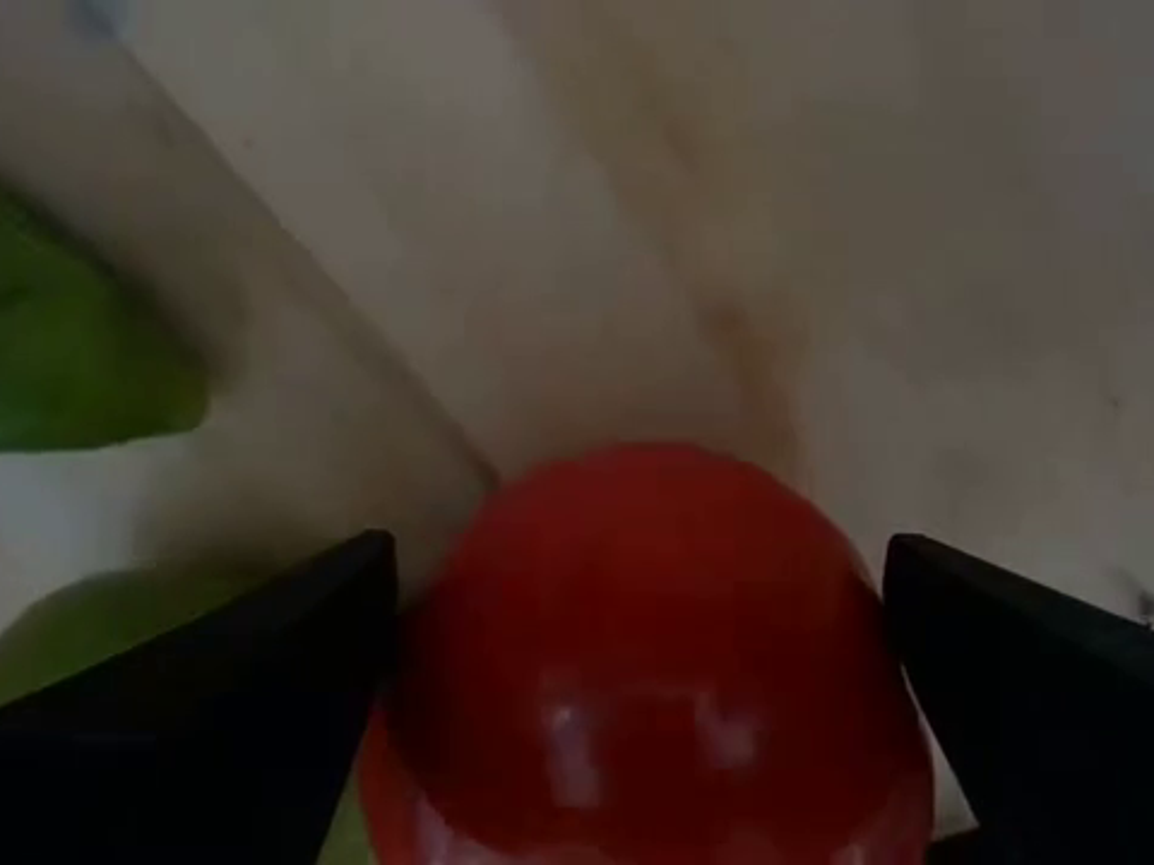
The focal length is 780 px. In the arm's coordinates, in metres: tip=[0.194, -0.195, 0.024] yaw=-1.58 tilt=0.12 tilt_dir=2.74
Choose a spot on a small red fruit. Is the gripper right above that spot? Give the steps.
Small red fruit: pixel (638, 649)
Going straight down, the gripper lands at: (656, 575)
Gap right in the image ≈ -0.003 m
Gap up in the image ≈ 0.002 m
Image right, in the arm's axes = (cos(yaw), sin(yaw)) = (cos(-1.58), sin(-1.58)) = (-0.009, -1.000)
Image up, in the arm's axes = (-sin(yaw), cos(yaw)) = (1.000, -0.009)
Move = gap right * image right + gap up * image up = -0.003 * (-0.009, -1.000) + 0.002 * (1.000, -0.009) = (0.002, 0.003) m
Goal = tip + move = (0.194, -0.195) + (0.002, 0.003) = (0.196, -0.192) m
Distance to move = sqrt(0.002^2 + 0.003^2) = 0.004 m
Lined up (within 0.02 m)? 0.004 < 0.02, so yes
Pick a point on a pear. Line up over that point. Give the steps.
Pear: pixel (75, 649)
Going straight down, the gripper lands at: (656, 575)
Gap right in the image ≈ -0.094 m
Gap up in the image ≈ -0.020 m
Image right, in the arm's axes = (cos(yaw), sin(yaw)) = (cos(-1.58), sin(-1.58)) = (-0.009, -1.000)
Image up, in the arm's axes = (-sin(yaw), cos(yaw)) = (1.000, -0.009)
Move = gap right * image right + gap up * image up = -0.094 * (-0.009, -1.000) + (-0.020) * (1.000, -0.009) = (-0.019, 0.094) m
Goal = tip + move = (0.194, -0.195) + (-0.019, 0.094) = (0.175, -0.101) m
Distance to move = sqrt((-0.019)^2 + 0.094^2) = 0.096 m
Lined up already (within 0.02 m)? 0.096 >= 0.02, so no
